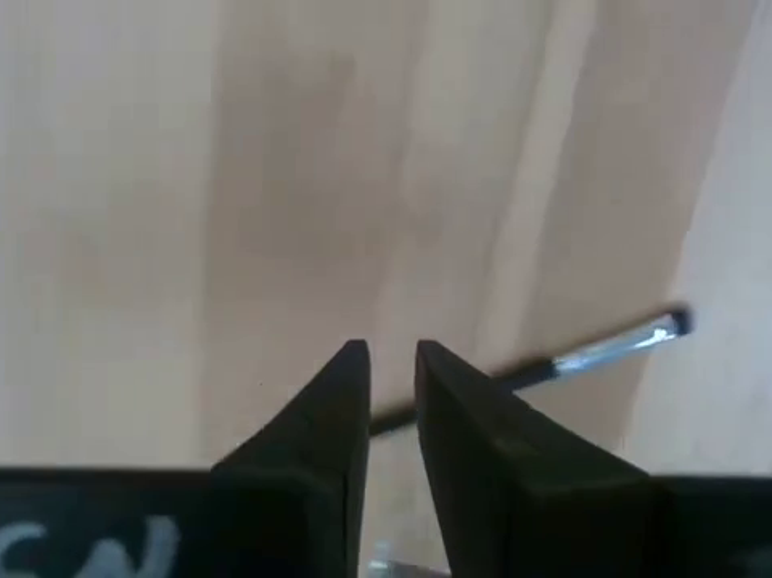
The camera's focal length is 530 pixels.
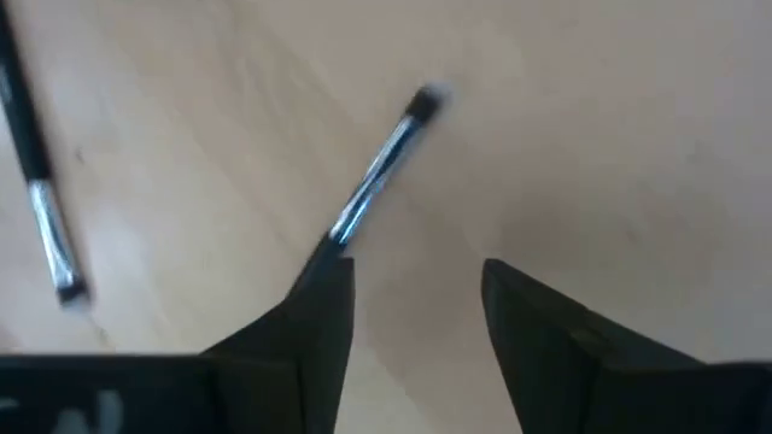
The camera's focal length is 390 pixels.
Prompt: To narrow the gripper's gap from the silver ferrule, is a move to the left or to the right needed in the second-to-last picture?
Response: right

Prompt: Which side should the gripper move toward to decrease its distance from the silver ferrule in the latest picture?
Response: left

